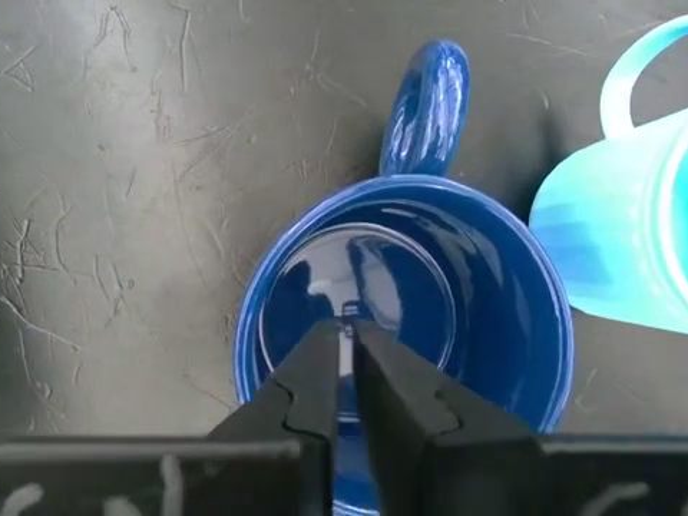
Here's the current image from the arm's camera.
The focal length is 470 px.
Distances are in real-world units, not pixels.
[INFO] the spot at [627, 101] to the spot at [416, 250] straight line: 11.9 centimetres
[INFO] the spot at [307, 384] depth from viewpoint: 7.1 centimetres
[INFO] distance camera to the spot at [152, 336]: 21.1 centimetres
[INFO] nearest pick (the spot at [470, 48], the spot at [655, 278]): The spot at [655, 278]
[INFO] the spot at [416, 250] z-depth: 21.4 centimetres
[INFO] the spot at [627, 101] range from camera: 22.4 centimetres
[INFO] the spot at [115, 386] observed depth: 20.7 centimetres
